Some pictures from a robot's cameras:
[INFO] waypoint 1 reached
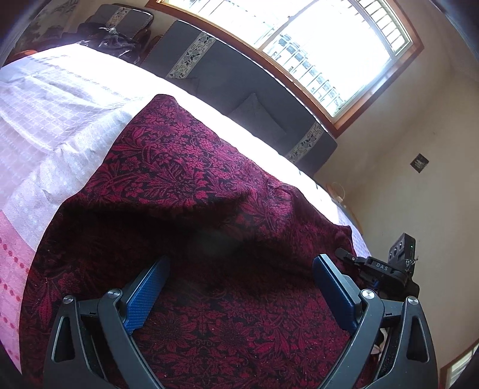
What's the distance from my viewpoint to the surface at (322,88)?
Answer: 1.29 metres
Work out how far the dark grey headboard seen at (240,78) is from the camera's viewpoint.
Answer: 0.95 metres
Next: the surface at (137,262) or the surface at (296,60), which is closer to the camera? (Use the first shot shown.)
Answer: the surface at (137,262)
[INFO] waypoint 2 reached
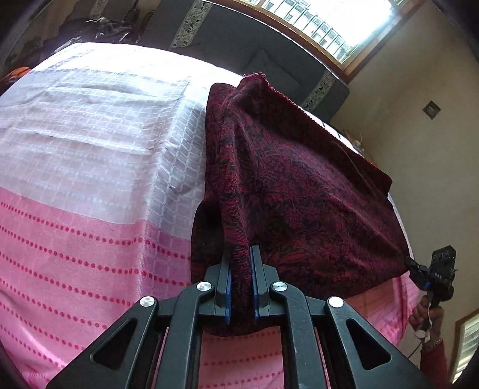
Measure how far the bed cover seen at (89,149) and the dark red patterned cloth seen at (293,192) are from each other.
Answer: 0.19 metres
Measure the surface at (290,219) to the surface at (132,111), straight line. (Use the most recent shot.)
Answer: 0.21 metres
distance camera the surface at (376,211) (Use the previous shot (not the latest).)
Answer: 1.38 metres
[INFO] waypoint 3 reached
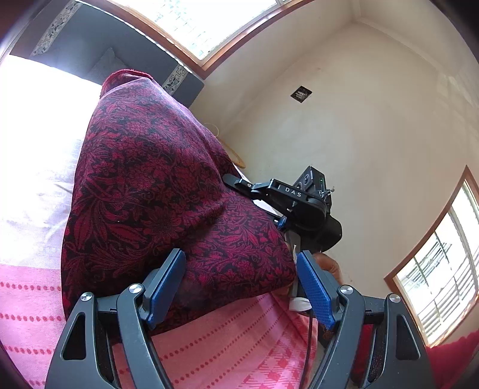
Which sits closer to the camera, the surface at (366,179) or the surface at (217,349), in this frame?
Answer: the surface at (217,349)
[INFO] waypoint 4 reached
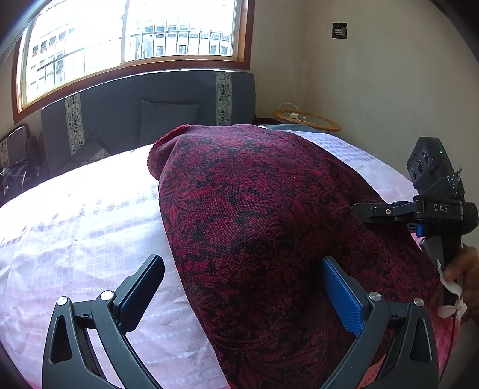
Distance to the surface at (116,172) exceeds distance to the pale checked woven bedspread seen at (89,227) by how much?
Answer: 0.11 metres
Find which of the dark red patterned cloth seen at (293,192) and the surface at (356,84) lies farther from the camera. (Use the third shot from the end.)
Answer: the surface at (356,84)
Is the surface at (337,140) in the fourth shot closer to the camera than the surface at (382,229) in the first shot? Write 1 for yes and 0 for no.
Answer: 1
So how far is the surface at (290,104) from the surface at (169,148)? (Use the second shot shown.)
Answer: 0.15 metres
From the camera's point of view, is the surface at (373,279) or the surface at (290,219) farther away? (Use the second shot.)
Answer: the surface at (373,279)
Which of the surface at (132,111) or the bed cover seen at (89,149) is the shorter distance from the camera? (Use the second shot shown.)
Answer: the bed cover seen at (89,149)
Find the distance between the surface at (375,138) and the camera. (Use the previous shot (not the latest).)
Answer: 1.20 metres
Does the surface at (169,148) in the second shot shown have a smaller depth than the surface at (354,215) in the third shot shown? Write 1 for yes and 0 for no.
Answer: 1
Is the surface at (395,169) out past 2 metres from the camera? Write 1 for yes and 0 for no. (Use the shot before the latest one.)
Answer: 0
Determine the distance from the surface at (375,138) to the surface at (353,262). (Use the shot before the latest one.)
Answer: 1.07 metres
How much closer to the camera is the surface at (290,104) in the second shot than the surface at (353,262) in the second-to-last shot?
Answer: 1.04 metres
